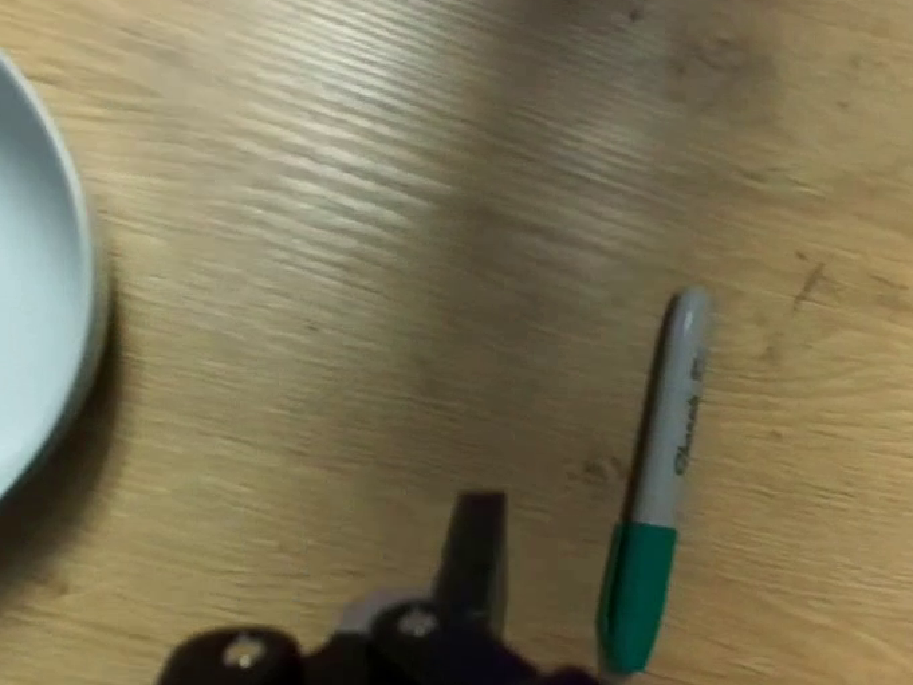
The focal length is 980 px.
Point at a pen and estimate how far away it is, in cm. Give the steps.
Pixel: (644, 536)
Edges: (620, 672), (688, 287)
Apparent size = sqrt((688 - 620)**2 + (672 - 287)**2) = 391 px
True size ~ 13.9 cm
Depth = focal length * true size / apparent size = 980 * 13.9 / 391 = 34.8 cm
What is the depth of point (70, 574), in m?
0.32
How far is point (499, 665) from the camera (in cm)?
10.6
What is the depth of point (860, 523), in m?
0.38
